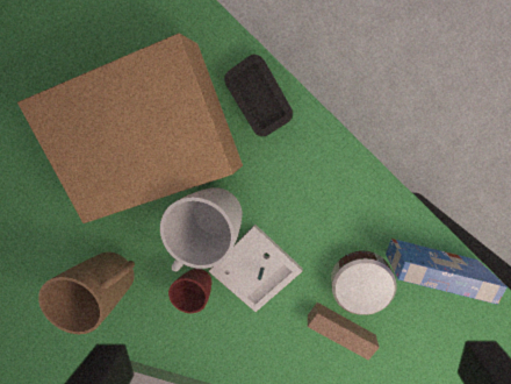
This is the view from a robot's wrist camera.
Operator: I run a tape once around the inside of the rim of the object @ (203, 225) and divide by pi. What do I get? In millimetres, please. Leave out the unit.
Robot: 79
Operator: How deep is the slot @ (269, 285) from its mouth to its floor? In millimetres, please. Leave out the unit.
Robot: 8
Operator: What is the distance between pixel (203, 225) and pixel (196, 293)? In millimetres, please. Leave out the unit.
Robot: 110
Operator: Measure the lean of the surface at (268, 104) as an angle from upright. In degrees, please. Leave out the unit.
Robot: 90
